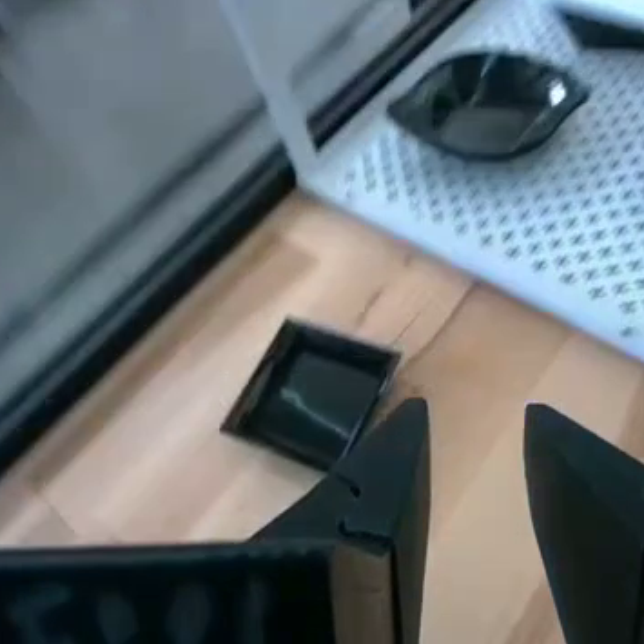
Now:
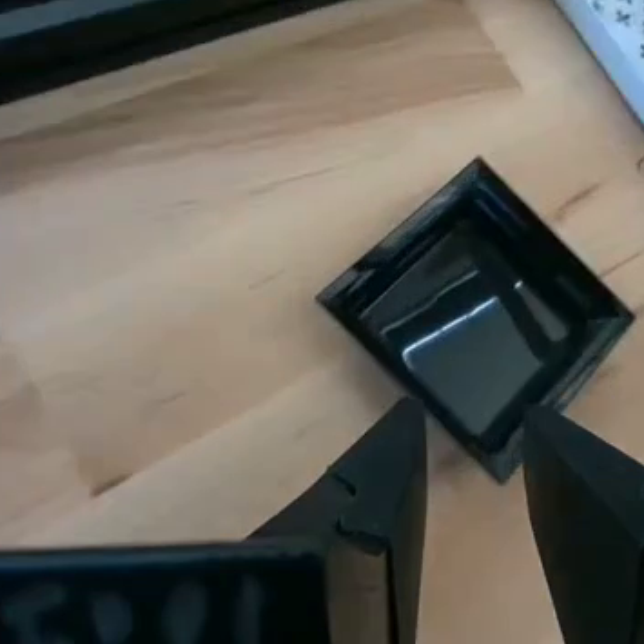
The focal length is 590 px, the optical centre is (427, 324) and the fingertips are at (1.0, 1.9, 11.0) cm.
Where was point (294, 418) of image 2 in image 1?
[236, 502]
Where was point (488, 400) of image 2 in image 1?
[345, 443]
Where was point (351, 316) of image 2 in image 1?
[252, 430]
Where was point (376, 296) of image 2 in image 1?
[263, 415]
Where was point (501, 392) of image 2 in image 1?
[350, 435]
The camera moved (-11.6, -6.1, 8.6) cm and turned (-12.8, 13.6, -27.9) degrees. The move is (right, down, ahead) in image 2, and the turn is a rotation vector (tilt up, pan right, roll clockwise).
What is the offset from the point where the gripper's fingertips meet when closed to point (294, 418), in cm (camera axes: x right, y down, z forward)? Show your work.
Match in image 1: (236, 502)
Lens distortion: small
Without the rotation = (236, 502) rotated by (12.8, -13.6, 27.9) degrees = (39, 228)
Parallax in x = 39 − 294 = -255 px
Pixels from centre = 39 − 427 = -388 px
Depth = (focal length × move right − pixels from centre × move ahead) ÷ parallax = (590 × (-11.6) − (-388) × 8.6) ÷ (-255) = (-6844 − (-3336.8)) ÷ (-255) = -3507.2 ÷ (-255) = 13.8 cm
Right of the camera = (x − centre x) × depth ÷ focal length = (294 − 427) × 13.8 ÷ 590 = -3.1 cm
Down from the camera = (y − centre y) × depth ÷ focal length = (418 − 324) × 13.8 ÷ 590 = 2.2 cm
From the fingertips = (right, down, depth) − fingertips = (-3.1, 2.2, 13.8) − (1.0, 1.9, 11.0) = (-4.1, 0.3, 2.8) cm
Between the fingers? no
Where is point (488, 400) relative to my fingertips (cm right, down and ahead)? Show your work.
Match in image 1: (345, 443)
Lens distortion: small
Without the rotation = (345, 443) rotated by (12.8, -13.6, 27.9) degrees = (184, 228)
Parallax in x = 184 − 488 = -304 px
Pixels from centre = 184 − 427 = -243 px
Depth = (focal length × move right − pixels from centre × move ahead) ÷ parallax = (590 × (-11.6) − (-243) × 8.6) ÷ (-304) = (-6844 − (-2089.8)) ÷ (-304) = -4754.2 ÷ (-304) = 15.6 cm
Right of the camera = (x − centre x) × depth ÷ focal length = (488 − 427) × 15.6 ÷ 590 = 1.6 cm
Down from the camera = (y − centre y) × depth ÷ focal length = (400 − 324) × 15.6 ÷ 590 = 2.0 cm
From the fingertips = (right, down, depth) − fingertips = (1.6, 2.0, 15.6) − (1.0, 1.9, 11.0) = (0.6, 0.1, 4.6) cm
Between the fingers? no
